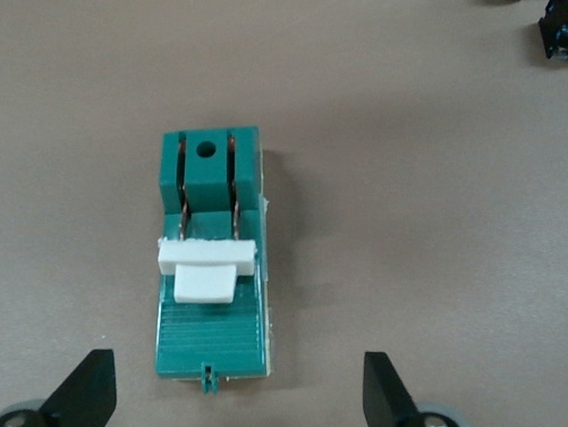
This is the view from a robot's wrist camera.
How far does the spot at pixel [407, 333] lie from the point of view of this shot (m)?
Depth: 0.201 m.
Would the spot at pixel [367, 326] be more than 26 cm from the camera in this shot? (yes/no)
no
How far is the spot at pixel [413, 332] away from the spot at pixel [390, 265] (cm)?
Best guess: 3.3 cm.
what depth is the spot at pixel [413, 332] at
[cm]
Close to 20.2 cm.
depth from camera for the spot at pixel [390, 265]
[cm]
Around 21.6 cm.
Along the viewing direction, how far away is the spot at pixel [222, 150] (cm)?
18.9 cm or so.
